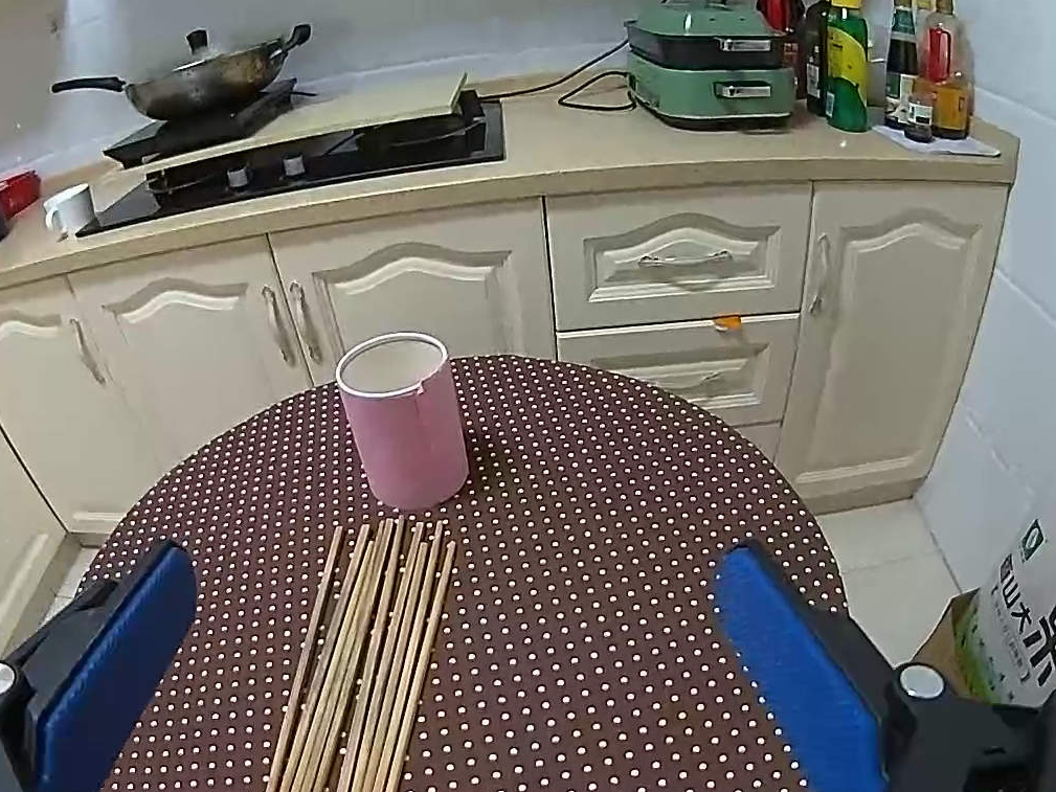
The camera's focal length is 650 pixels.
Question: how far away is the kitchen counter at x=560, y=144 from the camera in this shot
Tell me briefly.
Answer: It's about 936 millimeters away.

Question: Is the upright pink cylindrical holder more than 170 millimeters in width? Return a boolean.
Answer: false

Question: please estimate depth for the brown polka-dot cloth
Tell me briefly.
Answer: Around 338 millimeters.

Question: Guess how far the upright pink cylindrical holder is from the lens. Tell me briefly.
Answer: 435 millimeters or so.

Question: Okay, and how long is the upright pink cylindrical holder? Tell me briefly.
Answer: It comes to about 138 millimeters.

